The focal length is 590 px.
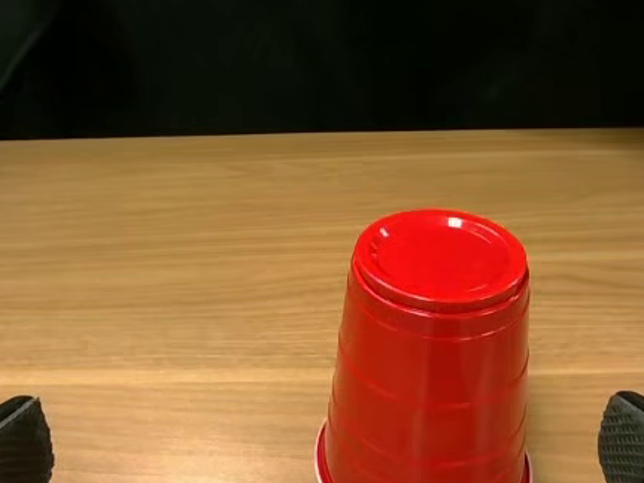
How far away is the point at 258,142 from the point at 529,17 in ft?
1.009

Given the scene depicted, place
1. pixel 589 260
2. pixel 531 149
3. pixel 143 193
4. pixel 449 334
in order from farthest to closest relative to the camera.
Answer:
pixel 531 149, pixel 143 193, pixel 589 260, pixel 449 334

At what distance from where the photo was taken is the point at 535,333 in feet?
1.106

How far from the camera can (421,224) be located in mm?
223

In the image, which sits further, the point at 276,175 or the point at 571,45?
the point at 571,45

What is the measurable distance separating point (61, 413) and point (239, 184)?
265 mm

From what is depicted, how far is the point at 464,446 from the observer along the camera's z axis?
0.678 feet

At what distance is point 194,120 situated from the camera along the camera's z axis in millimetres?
655

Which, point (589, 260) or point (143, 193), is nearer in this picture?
point (589, 260)

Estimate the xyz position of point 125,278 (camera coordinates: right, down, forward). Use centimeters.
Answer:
(-13.3, 2.5, 39.5)

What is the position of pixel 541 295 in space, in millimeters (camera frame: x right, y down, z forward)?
(138, 34, 366)

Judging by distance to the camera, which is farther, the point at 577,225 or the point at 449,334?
the point at 577,225

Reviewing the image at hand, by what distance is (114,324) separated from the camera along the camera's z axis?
0.353 m

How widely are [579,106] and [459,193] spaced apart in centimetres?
24.7

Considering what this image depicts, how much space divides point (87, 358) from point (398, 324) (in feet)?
0.692

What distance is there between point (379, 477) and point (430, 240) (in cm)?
9.1

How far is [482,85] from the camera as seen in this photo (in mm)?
633

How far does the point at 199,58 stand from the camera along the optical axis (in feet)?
2.035

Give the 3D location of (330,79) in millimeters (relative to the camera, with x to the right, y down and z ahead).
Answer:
(9, -176, 631)

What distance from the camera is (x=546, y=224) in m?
0.440

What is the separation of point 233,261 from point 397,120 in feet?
1.057

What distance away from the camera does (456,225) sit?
0.729ft

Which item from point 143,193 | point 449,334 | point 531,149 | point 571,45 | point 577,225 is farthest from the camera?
point 571,45
